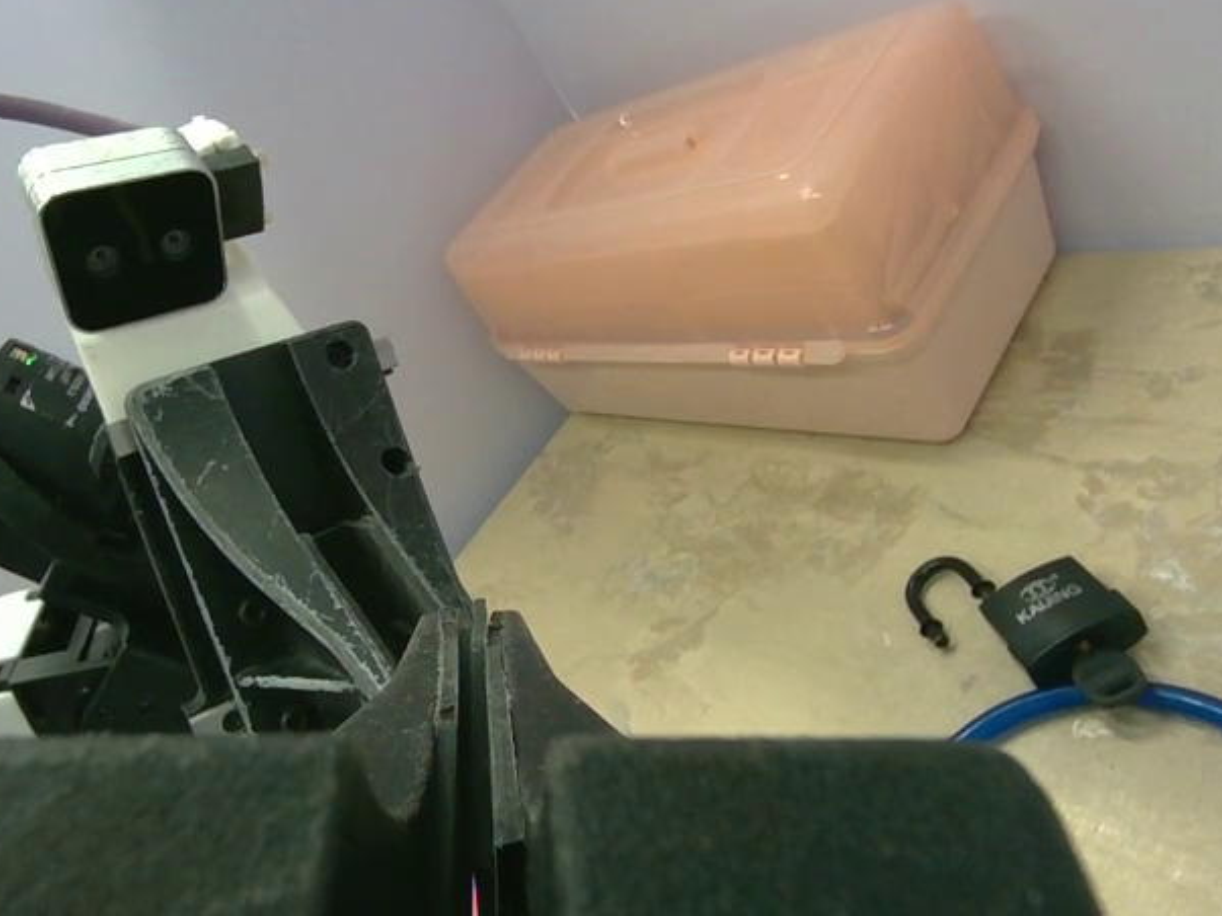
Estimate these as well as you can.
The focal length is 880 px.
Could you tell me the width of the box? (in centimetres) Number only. 27.6
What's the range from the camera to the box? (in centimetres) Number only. 52.3
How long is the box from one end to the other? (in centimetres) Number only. 41.0
